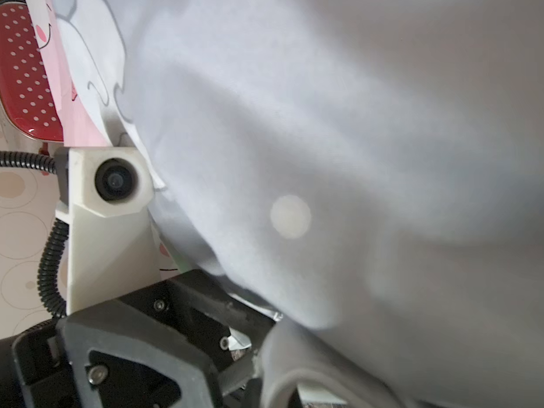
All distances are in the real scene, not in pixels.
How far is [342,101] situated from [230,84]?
30 mm

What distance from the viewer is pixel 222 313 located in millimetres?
130

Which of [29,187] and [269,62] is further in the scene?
[29,187]

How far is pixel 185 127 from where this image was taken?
0.300 ft

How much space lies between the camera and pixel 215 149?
0.278ft

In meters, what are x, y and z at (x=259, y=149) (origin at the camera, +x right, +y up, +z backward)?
(-0.003, 0.013, -0.077)

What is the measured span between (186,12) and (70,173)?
108 mm

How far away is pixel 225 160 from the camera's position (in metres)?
0.08

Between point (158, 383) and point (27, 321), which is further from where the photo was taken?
point (27, 321)

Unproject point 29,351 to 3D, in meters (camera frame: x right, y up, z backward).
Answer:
(-0.112, -0.063, -0.130)

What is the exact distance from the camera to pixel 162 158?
0.342 ft

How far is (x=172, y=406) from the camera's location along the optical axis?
0.332 feet

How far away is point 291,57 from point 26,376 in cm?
16.5

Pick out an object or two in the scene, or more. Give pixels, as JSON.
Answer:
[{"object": "grey pillowcase", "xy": [398, 168]}]

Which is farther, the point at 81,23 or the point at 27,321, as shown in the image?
the point at 27,321

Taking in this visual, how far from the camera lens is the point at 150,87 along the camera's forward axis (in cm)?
9.8

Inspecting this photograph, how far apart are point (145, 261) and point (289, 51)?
0.14m

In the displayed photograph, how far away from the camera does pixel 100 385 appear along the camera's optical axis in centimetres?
12.0
